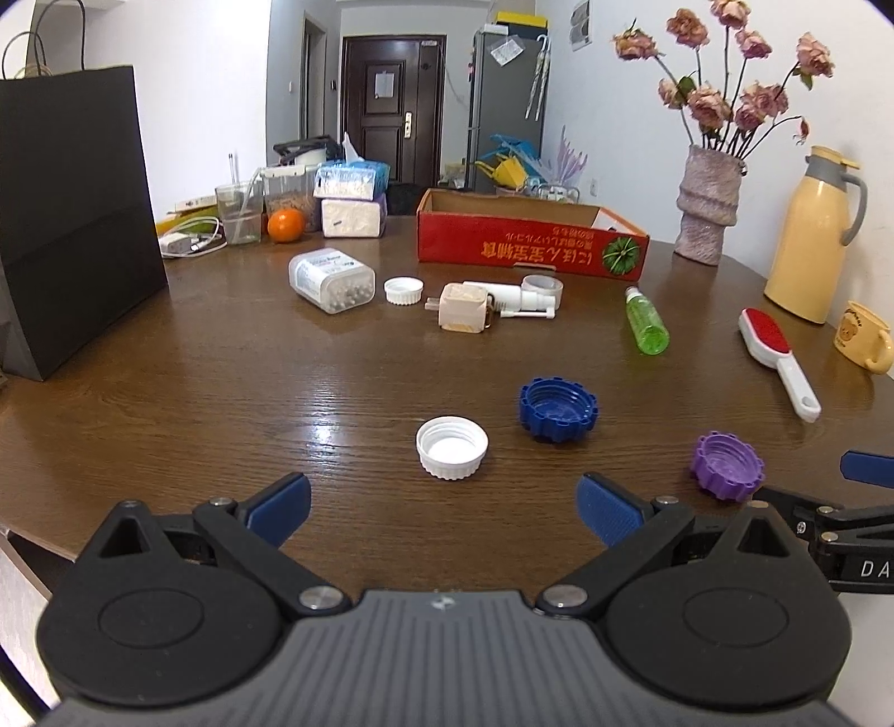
> Going by the photo, to move the black paper bag at (104, 215) to where the ribbed white plastic cap at (451, 445) is, would you go right or left?
right
> Which side of the image would the black paper bag at (104, 215) move toward on its way to the red cardboard box at (461, 228), the left or the right?
right
> which direction in depth does the black paper bag at (104, 215) travel to get to the red cardboard box at (461, 228): farther from the camera or closer to it?
farther
